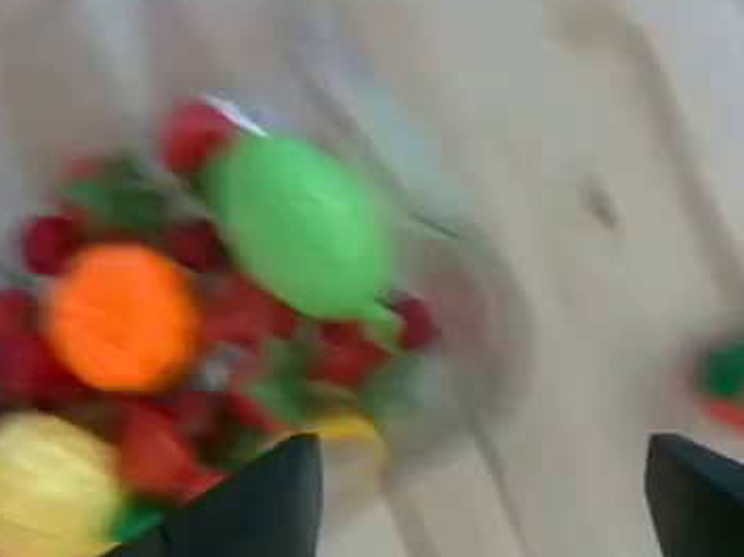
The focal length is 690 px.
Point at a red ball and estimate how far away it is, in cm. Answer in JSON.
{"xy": [51, 236], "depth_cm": 24.5}
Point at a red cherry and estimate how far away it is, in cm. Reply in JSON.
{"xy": [200, 129], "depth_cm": 24.8}
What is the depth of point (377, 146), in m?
0.283
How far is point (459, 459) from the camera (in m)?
0.278
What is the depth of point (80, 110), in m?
0.274
